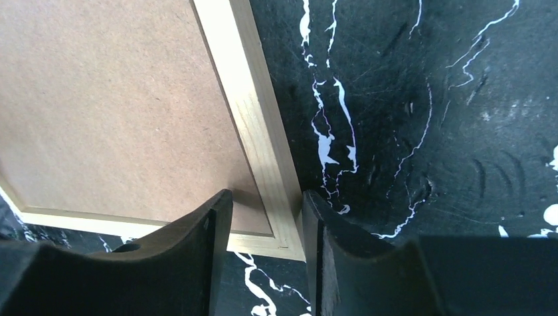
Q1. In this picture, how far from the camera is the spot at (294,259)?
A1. Close to 16.5 cm.

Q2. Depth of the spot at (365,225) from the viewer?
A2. About 14.5 cm from the camera.

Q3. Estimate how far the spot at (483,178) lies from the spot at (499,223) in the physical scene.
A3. It's about 2.3 cm.

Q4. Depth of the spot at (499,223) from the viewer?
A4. The depth is 11.7 cm.

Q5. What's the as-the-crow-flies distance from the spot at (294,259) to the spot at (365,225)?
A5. Just about 4.7 cm.

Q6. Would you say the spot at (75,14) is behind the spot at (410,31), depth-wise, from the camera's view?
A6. Yes.

